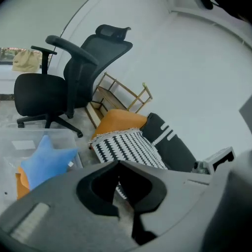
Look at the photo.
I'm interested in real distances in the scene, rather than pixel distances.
The vector from point [167, 136] to point [155, 134] has a length of 144 millimetres.
Comparing point [104, 85] and point [179, 69], the more distant object is point [104, 85].
The distance separating point [111, 122] and point [147, 174] is roughly 411 millimetres.
Comparing point [155, 134] with point [115, 84], the object at greater depth is point [115, 84].
